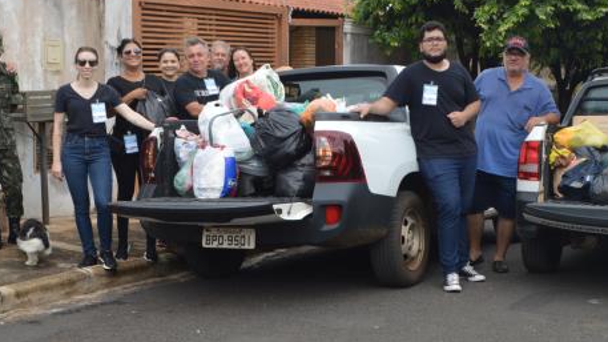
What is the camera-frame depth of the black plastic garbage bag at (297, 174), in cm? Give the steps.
Opposite edges: (307, 152), (307, 197)
Actual size parallel to the image plane ≈ 30.6 cm
Apparent size = 197 − 152 = 45 px
Focal length ≈ 970 px
Depth = focal length × actual size ÷ apparent size = 970 × 30.6 ÷ 45 = 659.6 cm
